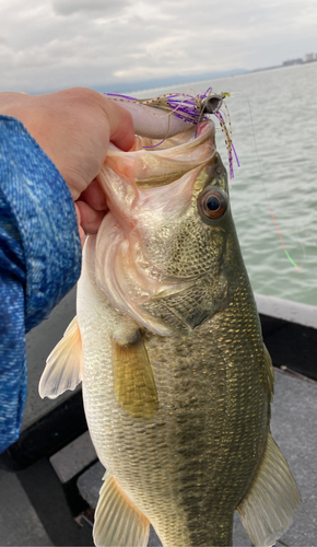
[request] How far does the fishing lure lie from the point of view of this shot?
Options: 1653 millimeters | 217 millimeters | 427 millimeters | 840 millimeters
[reply] 427 millimeters
[request] Assess if pixel (248, 463) is at a larger distance from the camera than pixel (2, 170).
Options: Yes | No
[reply] Yes
[request] In this picture, how far from the camera is pixel (138, 200)?
Options: 427 millimeters | 744 millimeters
[reply] 427 millimeters
[request] Less than 300 millimeters from the camera: is that where pixel (212, 170) is?
Options: No | Yes
[reply] No
[request] Measure pixel (138, 200) to the fishing lure at (191, 112), straight line.
Options: 20 millimeters | 71 millimeters | 37 millimeters
[reply] 71 millimeters
